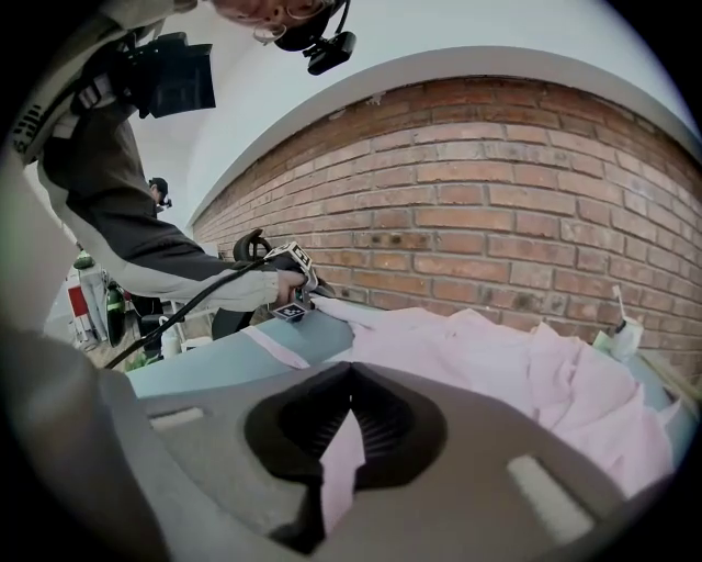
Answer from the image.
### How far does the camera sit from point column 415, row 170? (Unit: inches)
14.8 inches.

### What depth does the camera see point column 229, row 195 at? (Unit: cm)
102.4 centimetres.

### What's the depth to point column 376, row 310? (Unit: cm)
49.5 centimetres.

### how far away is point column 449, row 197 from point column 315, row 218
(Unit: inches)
17.5 inches.

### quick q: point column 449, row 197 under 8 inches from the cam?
No.

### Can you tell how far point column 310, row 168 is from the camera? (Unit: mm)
559 millimetres.

